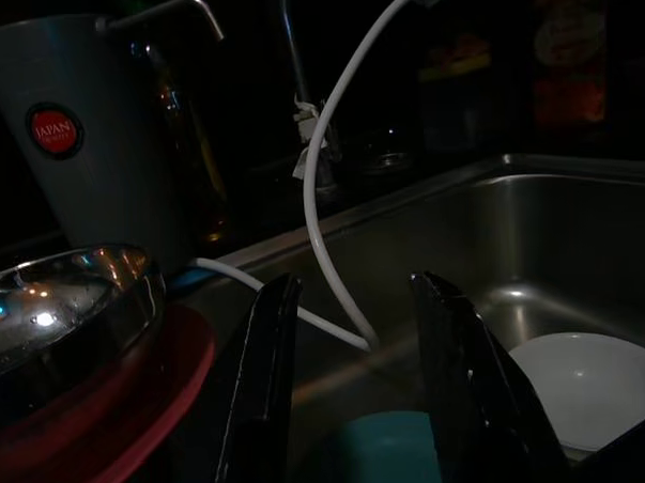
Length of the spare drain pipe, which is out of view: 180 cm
**Please tell me the depth of the spot at pixel (87, 57) as seen from the camera.**
~35.1 centimeters

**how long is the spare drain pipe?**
180 cm

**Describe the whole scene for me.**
A dimly lit metal sink is seen past two black gripper fingers, with a white round dish and a teal item inside it. A white hose curves down into the sink. On the left are a shiny metal bowl, a red round item under it, and a tall grey container with a red and black round sticker.

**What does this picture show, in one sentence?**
A gripper's-eye view of a dark kitchen sink with a few dishes and a white hose in it.

**As seen in the photo, which lies farther from the camera: the spot at pixel (332, 139) or the teal plate at (390, 453)?**
the spot at pixel (332, 139)

**distance from the spot at pixel (505, 208) to the teal plate at (390, 453)?**
~34.2 centimeters

